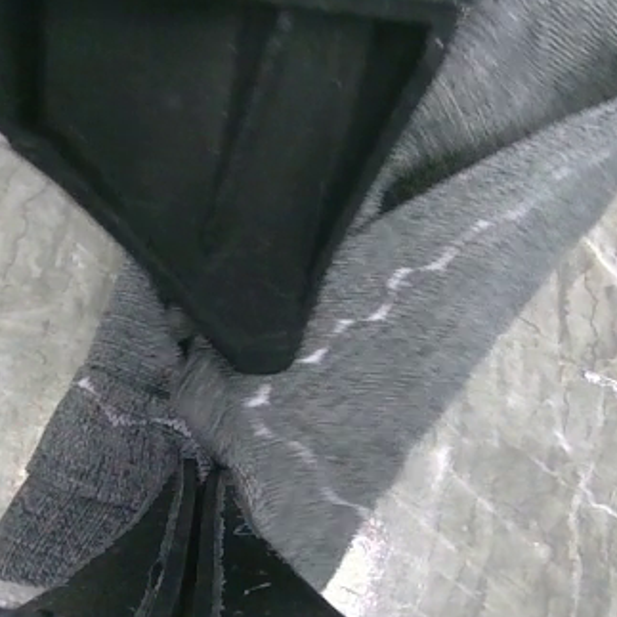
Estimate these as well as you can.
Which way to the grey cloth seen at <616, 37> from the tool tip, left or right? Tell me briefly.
Compared with the jaws, the grey cloth seen at <616, 37> is off to the right.

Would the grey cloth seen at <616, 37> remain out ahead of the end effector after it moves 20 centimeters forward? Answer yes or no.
no

